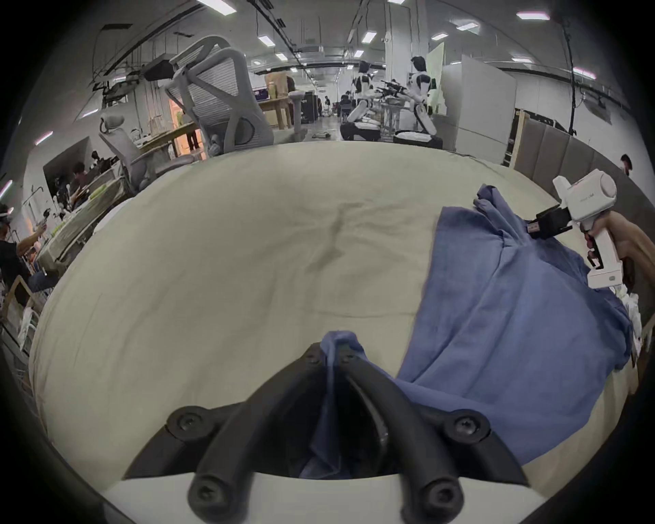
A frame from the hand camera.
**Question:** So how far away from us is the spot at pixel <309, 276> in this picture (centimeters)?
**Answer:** about 18.4 cm

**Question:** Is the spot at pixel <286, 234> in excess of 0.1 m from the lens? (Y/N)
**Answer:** Y

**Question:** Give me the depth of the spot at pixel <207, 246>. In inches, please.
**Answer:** about 9.0 in

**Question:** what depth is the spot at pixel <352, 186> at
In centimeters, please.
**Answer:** about 34.0 cm

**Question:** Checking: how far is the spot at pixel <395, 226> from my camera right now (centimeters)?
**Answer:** about 24.3 cm

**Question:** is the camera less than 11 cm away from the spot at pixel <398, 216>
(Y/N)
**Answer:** N

